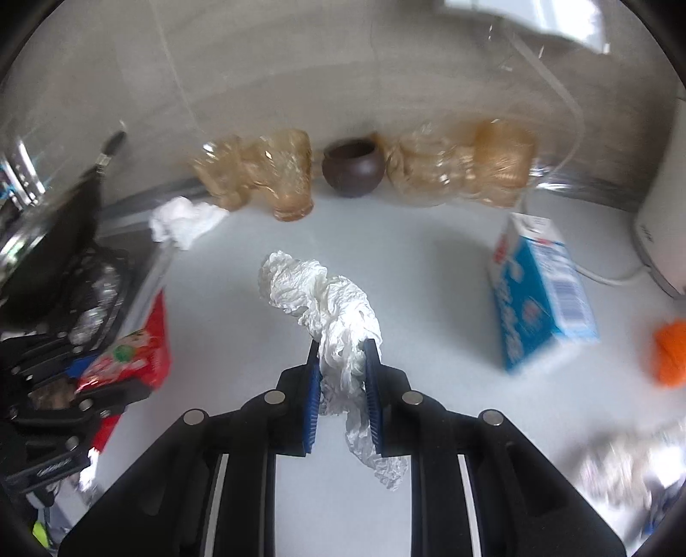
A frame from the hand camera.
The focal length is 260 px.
Between the spot at (x=299, y=357) and the spot at (x=452, y=187), the object deeper in the scene is the spot at (x=452, y=187).
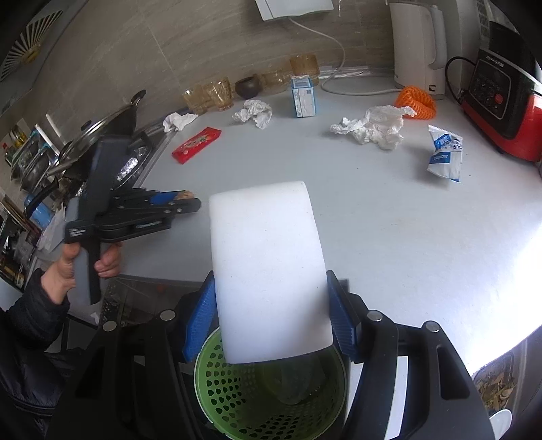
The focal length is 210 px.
Between the spot at (x=250, y=252) and the spot at (x=395, y=299), the object deeper in the scene is the spot at (x=395, y=299).
